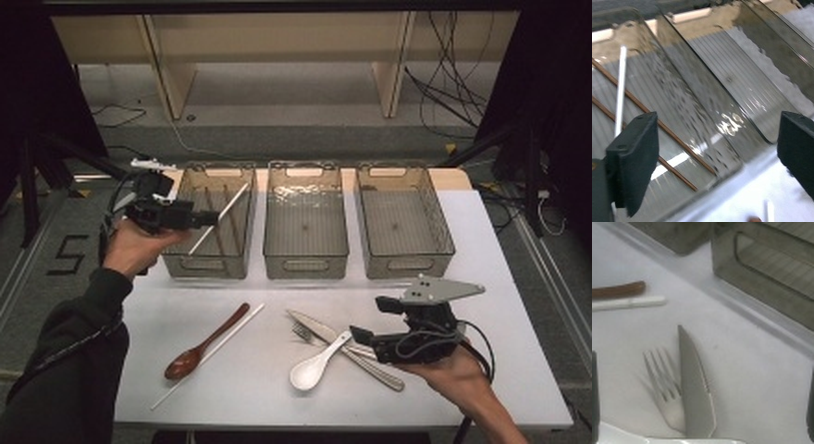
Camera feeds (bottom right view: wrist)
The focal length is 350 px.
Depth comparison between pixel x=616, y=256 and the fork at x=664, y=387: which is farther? pixel x=616, y=256
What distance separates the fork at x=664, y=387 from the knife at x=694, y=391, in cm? 2.9 cm
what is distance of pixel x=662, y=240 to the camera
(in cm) 37.4 cm
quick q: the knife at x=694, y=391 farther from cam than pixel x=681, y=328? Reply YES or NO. NO
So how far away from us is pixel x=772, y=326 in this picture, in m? 0.293 m
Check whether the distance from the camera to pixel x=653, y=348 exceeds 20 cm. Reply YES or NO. YES
